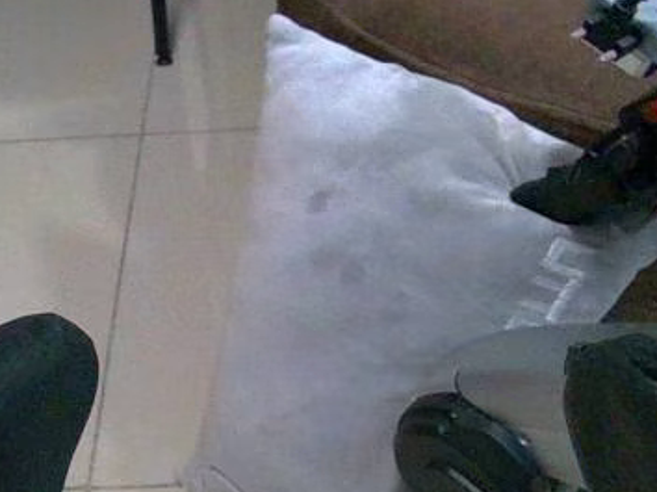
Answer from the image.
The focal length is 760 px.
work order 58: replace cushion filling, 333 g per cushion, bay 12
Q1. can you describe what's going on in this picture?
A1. a whitish cushion with a couple of dark smudges is lying against something brown and padded, with a pale tiled floor to the left. dark gripper parts poke in from the edges, and there's some dark mechanical-looking gear at the upper right.

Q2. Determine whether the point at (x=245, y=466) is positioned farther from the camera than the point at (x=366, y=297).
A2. Yes.

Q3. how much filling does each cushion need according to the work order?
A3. 333 g

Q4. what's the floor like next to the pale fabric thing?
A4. there's a light tiled floor right next to it on the left.

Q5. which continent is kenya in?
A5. kenya is in africa.

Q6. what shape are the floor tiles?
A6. they look rectangular, with straight grout lines between them.

